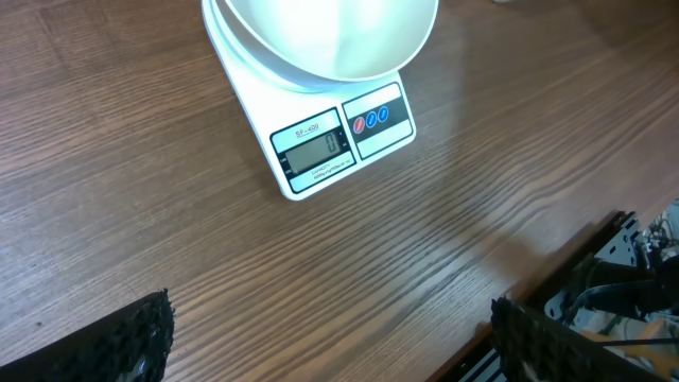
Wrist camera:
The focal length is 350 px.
Which is farther out, the point at x=533, y=75 or the point at x=190, y=280?
The point at x=533, y=75
Which is farther out, the point at x=329, y=79 or the point at x=335, y=169?
The point at x=335, y=169
From this vantage point, how far off is the point at x=35, y=235? (Unit: centimeters)
23.4 cm
Please tell me the depth of the point at x=237, y=123 as seen from the camera. (Unit: centimeters)
29.1 cm
Quick sanity check: the point at x=157, y=137 more than 50 cm out from the camera?
No
